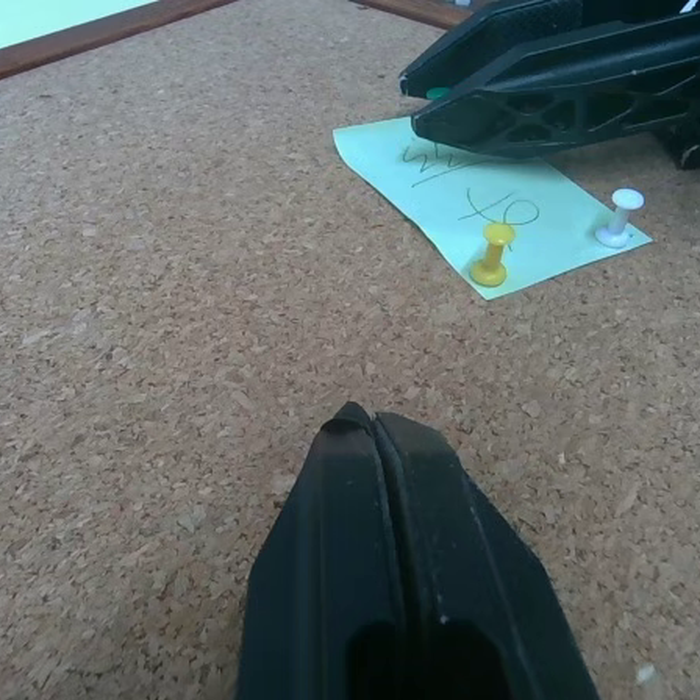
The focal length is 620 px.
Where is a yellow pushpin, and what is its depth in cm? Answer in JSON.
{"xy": [488, 272], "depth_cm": 13.5}
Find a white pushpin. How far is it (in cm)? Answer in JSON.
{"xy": [613, 235], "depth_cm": 14.7}
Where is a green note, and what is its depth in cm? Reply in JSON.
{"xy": [450, 191], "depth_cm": 15.9}
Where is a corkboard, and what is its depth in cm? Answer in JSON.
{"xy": [113, 277], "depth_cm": 13.4}
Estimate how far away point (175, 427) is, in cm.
10.8
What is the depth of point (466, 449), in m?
0.11
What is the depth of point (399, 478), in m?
0.08
